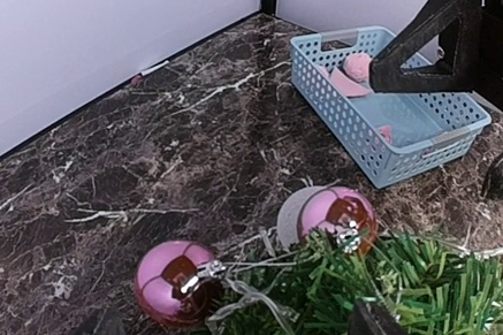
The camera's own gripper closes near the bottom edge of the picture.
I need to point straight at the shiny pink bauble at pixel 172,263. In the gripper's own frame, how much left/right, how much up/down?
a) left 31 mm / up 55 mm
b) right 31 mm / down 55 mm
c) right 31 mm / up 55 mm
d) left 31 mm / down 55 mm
d) left 31 mm / down 55 mm
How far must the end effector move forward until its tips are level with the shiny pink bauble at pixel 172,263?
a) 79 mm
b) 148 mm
a) 79 mm
